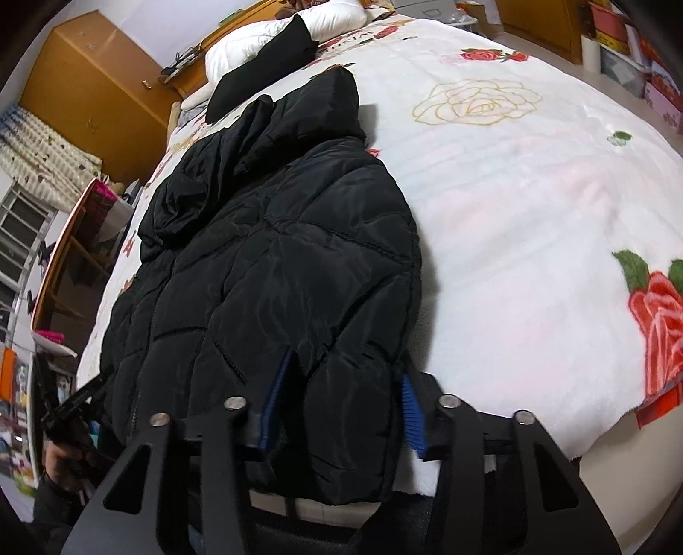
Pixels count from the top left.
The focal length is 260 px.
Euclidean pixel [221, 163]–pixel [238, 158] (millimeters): 25
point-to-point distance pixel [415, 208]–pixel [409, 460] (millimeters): 146
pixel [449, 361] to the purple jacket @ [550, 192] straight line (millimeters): not in view
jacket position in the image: [273, 265]
